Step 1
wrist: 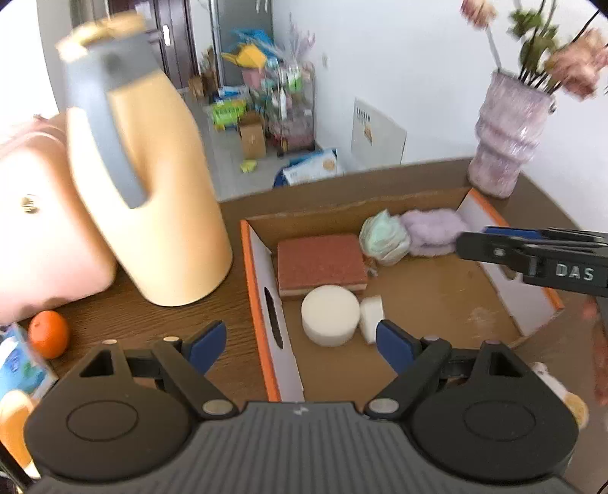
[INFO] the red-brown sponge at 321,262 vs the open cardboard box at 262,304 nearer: The open cardboard box
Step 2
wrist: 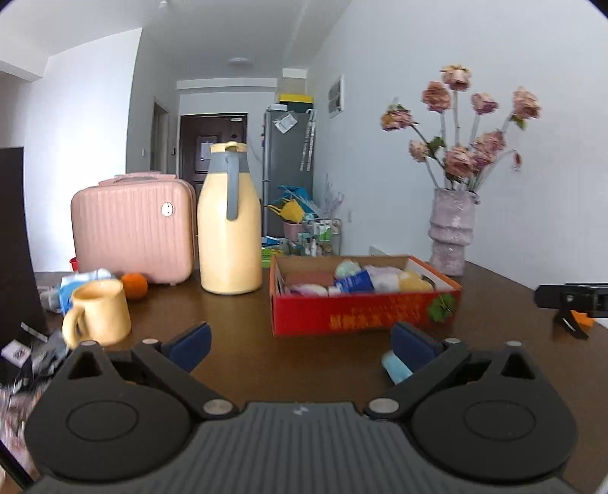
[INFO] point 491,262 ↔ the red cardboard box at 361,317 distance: 26in
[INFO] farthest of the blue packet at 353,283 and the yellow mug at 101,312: The blue packet
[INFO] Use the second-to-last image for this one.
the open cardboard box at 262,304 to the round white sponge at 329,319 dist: 3in
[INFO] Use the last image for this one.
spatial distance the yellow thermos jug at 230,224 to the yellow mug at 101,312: 12in
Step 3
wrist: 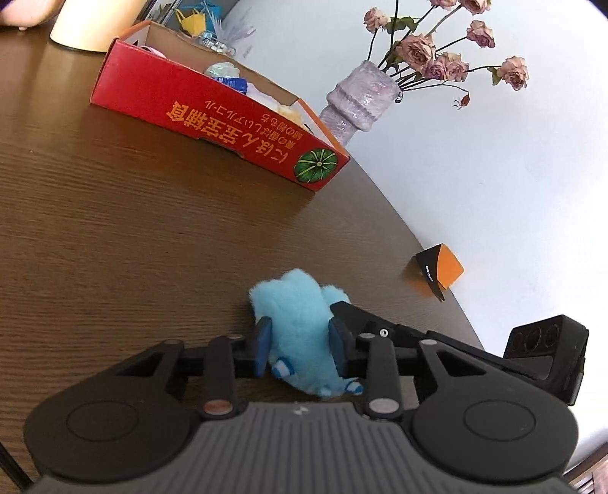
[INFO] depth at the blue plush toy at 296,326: 6in
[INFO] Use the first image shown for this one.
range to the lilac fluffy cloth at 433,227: 14in
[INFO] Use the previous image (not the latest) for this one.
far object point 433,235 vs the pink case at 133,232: Point 433,235
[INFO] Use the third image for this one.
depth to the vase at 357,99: 23in
